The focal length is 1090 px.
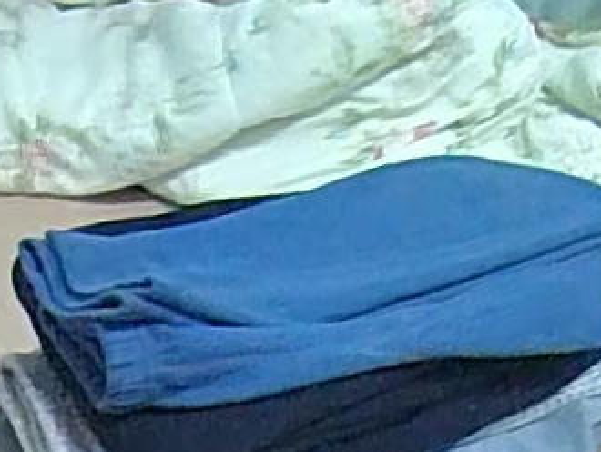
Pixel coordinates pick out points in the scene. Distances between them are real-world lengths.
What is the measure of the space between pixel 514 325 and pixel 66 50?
73.0 centimetres

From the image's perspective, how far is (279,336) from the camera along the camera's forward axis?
52.8 centimetres

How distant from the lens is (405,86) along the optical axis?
3.419 ft

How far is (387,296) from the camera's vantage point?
1.867ft

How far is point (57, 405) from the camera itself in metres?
0.57

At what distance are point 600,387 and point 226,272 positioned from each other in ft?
0.81

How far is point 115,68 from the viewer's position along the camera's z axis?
3.600ft

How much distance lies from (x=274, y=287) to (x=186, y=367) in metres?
0.07

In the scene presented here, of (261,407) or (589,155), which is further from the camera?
(589,155)

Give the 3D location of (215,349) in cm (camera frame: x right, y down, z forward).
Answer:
(-4.0, 5.8, 51.0)

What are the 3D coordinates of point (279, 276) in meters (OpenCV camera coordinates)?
(-0.011, 0.026, 0.567)

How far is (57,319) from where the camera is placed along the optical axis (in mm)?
530

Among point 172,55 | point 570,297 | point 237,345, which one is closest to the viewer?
point 237,345

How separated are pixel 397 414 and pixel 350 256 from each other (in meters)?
0.09

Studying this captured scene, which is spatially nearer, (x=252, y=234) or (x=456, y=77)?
(x=252, y=234)

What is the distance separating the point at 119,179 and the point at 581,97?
1.678 ft

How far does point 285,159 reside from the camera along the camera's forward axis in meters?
1.04

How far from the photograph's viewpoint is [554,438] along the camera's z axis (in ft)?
2.08

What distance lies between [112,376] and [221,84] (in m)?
0.53

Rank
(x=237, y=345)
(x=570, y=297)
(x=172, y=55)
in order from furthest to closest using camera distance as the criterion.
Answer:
(x=172, y=55)
(x=570, y=297)
(x=237, y=345)

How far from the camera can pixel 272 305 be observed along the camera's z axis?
0.54 metres

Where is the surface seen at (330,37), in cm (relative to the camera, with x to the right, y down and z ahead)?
(2.6, -16.5, 95.8)
